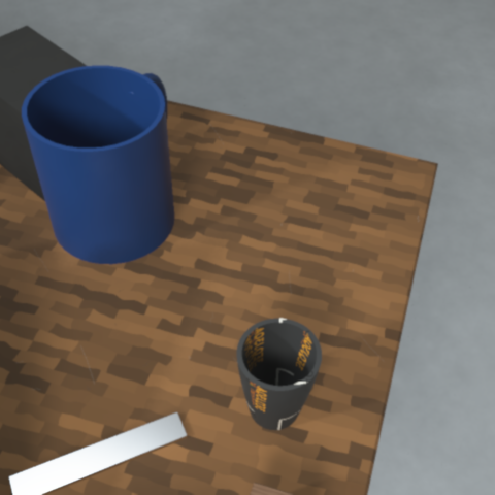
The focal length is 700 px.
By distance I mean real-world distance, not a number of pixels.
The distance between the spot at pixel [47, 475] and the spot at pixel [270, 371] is 137 millimeters.
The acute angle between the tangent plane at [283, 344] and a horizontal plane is 83 degrees.
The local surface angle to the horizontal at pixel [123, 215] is 90 degrees.
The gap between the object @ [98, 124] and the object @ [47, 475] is 127 millimeters.
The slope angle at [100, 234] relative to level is 90 degrees.
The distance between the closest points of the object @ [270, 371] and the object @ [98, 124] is 127 millimeters.
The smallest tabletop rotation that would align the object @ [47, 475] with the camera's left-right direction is 23 degrees.
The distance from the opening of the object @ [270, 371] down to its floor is 58 millimeters.
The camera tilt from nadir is 41 degrees.
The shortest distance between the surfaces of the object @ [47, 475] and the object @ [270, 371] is 39 millimeters.
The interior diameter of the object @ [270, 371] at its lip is 41 millimeters.
